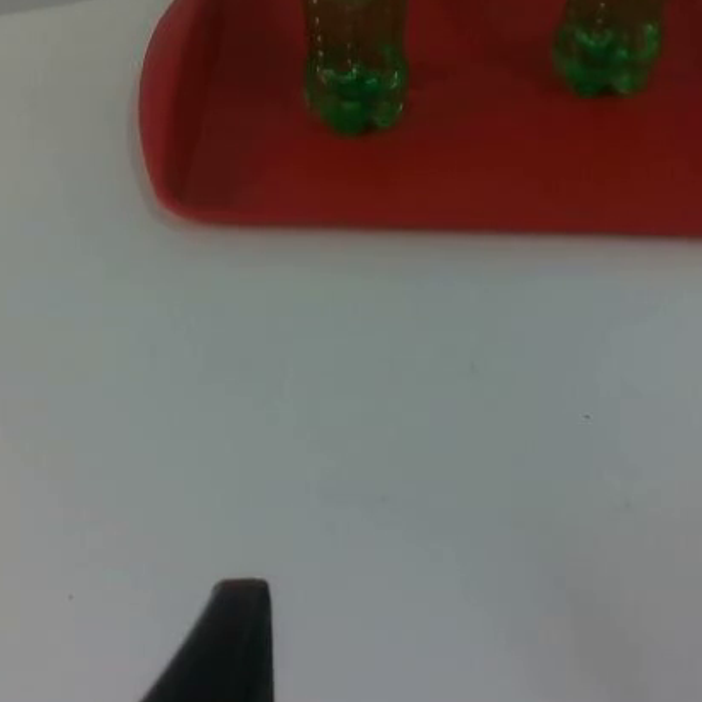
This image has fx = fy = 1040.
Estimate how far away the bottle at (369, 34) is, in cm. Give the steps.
Real size ≈ 5.2 cm
Edge pixels: (309, 34), (402, 34)
Size in the image = 402 - 309 = 93 px
Depth = focal length × real size / size in the image = 1040 × 5.2 / 93 = 58.2 cm
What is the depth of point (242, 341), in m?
0.53
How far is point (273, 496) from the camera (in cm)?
46.8
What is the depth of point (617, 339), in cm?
51.8
